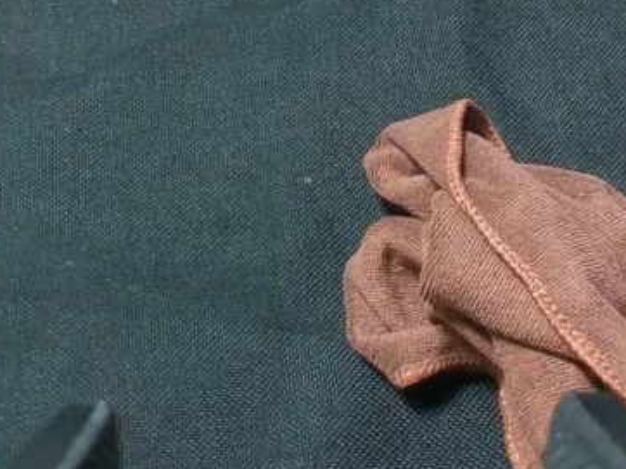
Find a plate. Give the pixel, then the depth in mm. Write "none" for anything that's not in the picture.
none
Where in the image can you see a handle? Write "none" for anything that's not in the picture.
none
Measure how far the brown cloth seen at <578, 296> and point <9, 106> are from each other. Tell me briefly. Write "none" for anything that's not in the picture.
About 242 millimeters, straight-line.
